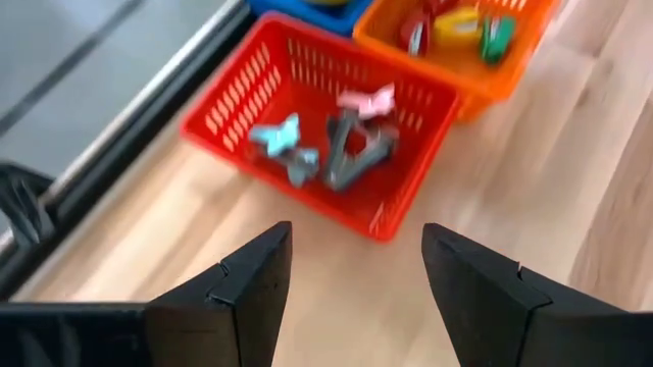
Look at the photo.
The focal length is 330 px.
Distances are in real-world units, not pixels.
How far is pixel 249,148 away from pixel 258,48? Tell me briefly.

They're about 3.0 in apart.

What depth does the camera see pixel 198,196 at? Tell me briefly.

It's roughly 10.1 in from the lens.

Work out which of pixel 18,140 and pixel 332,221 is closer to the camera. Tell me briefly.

Pixel 332,221 is the nearer one.

